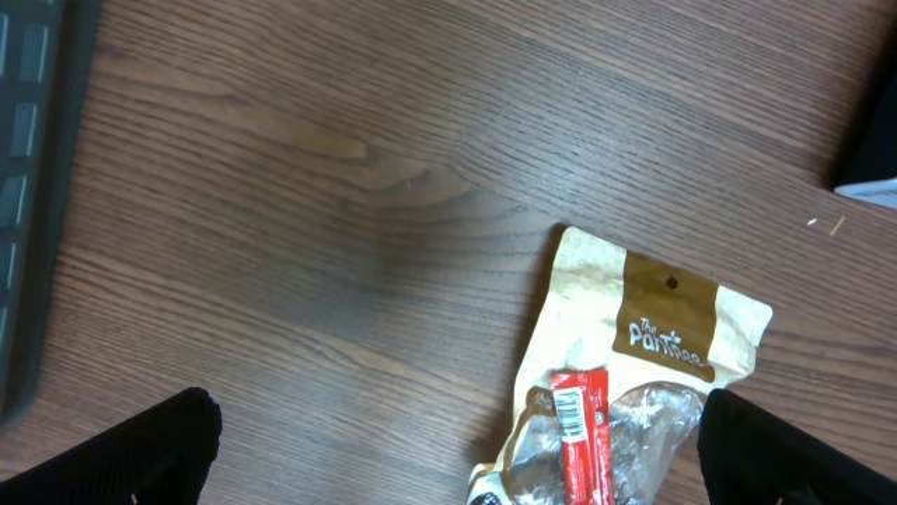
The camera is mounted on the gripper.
The packet near (642, 321) on the left side of the tool? Write 1 for yes and 0 for no. 0
How much approach distance remains between the fingertips and the packet near (642, 321), in centimeters? No need to be exact. 15
